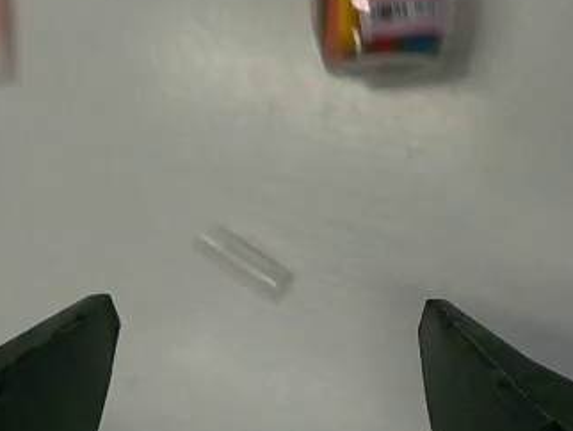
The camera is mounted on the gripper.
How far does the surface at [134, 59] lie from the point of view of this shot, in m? Estimated at 0.317 metres.
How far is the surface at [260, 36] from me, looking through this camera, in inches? Roughly 11.6 inches.
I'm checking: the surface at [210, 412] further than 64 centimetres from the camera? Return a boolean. False
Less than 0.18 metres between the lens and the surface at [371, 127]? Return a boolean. False
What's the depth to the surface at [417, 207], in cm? Around 27.2 centimetres.
